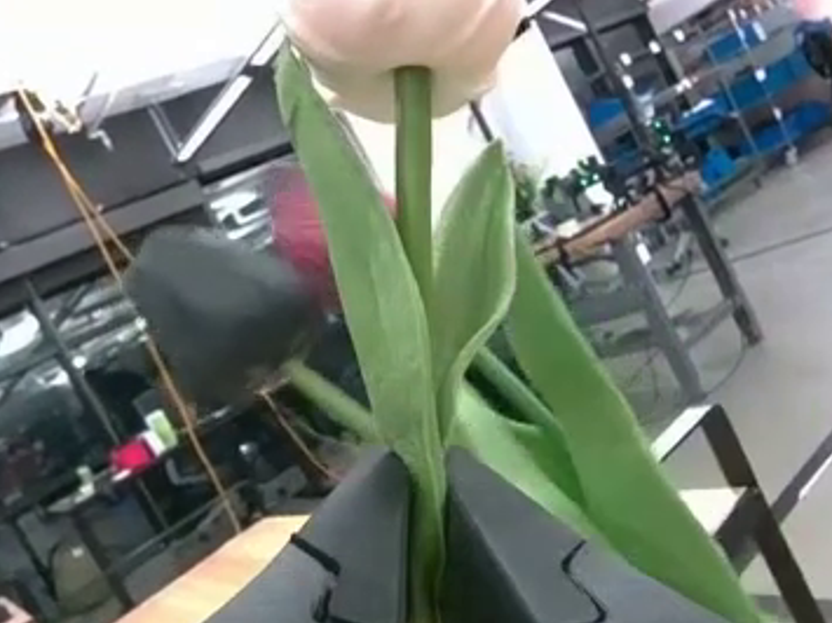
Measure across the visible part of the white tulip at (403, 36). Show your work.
Physical size ≈ 3.0 cm
Opposite edges: (306, 60), (524, 7)
Size in pixels = √((524 - 306)² + (60 - 7)²) = 224 px
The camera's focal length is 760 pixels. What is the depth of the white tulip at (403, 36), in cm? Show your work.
Distance from the camera = focal length · physical size / size in pixels = 760 · 3.0 / 224 = 10.2 cm
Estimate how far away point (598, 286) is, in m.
3.401
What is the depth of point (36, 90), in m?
3.935
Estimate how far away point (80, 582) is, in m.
3.989
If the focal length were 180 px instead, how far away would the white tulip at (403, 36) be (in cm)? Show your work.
Distance from the camera = focal length · physical size / size in pixels = 180 · 3.0 / 224 = 2.4 cm
